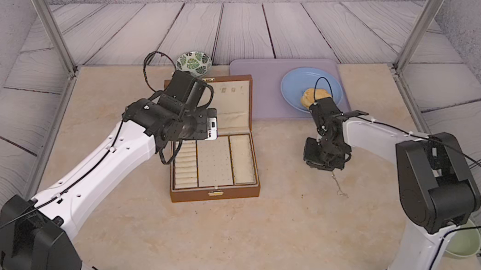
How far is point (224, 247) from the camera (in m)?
0.841
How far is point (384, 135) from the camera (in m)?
0.608
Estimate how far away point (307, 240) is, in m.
0.854
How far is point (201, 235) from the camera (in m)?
0.864
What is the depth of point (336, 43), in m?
1.200
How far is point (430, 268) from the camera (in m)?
0.592
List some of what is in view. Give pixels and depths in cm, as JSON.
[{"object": "green leaf pattern bowl", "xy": [197, 62], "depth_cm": 121.7}]
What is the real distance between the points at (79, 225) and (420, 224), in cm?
49.1
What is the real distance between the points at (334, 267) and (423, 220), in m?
0.375
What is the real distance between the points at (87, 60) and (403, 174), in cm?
107.5
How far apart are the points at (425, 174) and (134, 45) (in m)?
0.952
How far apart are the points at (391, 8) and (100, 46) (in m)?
0.965
